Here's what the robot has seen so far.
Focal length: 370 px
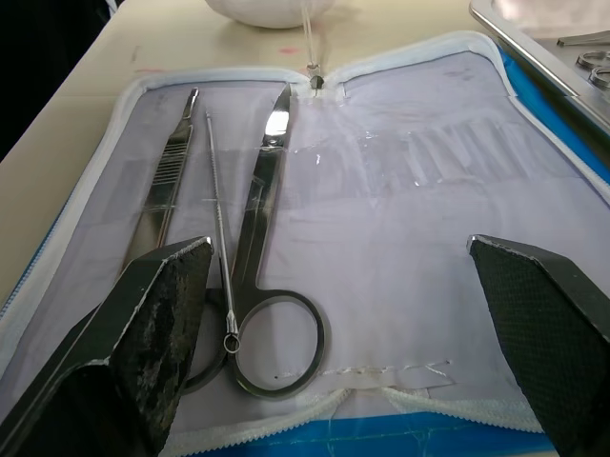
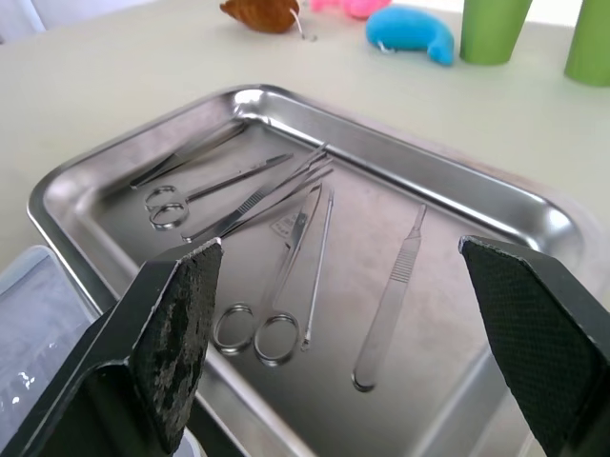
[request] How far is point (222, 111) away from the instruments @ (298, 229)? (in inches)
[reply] Approx. 5.9 inches.
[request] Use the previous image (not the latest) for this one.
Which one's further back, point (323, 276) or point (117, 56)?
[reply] Point (117, 56).
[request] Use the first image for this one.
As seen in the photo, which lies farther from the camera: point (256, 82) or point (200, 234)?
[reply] Point (256, 82).
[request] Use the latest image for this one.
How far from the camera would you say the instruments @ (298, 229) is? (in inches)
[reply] Approx. 8.8 inches.
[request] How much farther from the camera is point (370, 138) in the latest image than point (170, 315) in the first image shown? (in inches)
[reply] 7.1 inches.
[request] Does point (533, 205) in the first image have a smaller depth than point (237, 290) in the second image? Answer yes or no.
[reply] Yes.
